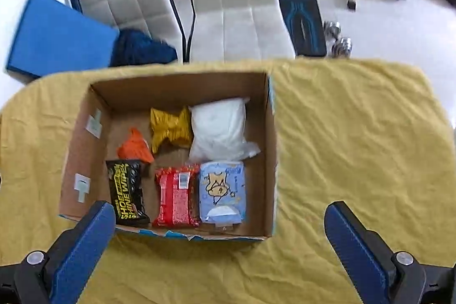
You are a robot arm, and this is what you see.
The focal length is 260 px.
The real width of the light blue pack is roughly 7.0 centimetres.
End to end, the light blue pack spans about 10.0 centimetres.
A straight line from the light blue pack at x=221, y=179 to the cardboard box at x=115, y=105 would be 27.5 centimetres long.
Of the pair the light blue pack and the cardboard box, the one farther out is the cardboard box.
